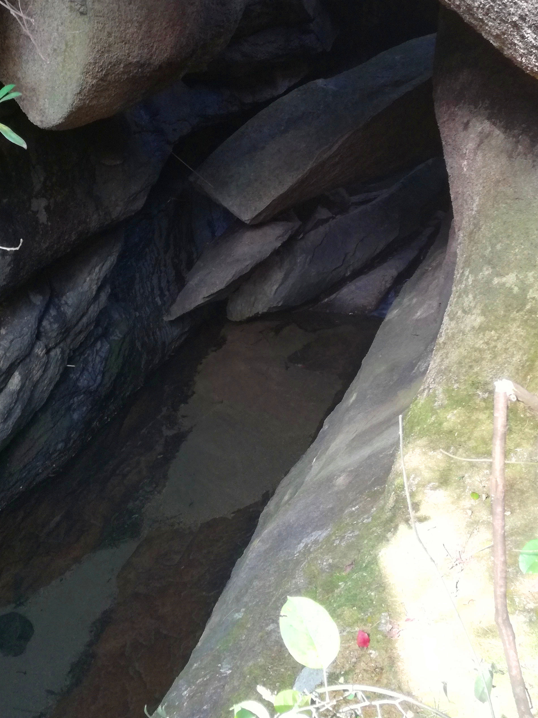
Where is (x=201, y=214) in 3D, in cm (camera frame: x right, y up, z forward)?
(-37, 80, 445)

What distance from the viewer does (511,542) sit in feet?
4.99

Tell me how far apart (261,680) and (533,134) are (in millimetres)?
1484

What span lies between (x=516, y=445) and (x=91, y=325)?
2181mm

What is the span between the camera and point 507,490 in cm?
162

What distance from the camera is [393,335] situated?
3.21m

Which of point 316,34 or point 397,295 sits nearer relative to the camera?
point 397,295

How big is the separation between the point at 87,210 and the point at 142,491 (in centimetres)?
118

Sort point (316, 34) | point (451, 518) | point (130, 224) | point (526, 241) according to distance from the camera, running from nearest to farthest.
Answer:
point (451, 518)
point (526, 241)
point (130, 224)
point (316, 34)

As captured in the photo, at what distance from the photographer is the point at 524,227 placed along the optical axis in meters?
2.04

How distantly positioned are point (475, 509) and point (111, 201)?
2.19 metres

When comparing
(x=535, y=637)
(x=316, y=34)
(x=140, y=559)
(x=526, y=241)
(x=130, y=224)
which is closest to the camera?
(x=535, y=637)

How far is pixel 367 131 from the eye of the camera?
3879mm

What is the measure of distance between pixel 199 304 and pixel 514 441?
2.54 m

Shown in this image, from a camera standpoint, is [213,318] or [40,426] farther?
[213,318]

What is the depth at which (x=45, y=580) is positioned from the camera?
304 cm

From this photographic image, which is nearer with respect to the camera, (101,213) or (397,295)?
(101,213)

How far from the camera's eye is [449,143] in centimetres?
243

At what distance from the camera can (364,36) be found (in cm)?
547

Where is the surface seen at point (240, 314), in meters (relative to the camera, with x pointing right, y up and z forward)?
(-0.15, 0.24, 4.29)

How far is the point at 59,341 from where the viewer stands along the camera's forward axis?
325 centimetres

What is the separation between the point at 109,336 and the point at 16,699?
5.04ft

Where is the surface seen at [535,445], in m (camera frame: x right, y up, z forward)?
(0.53, -0.17, 1.69)
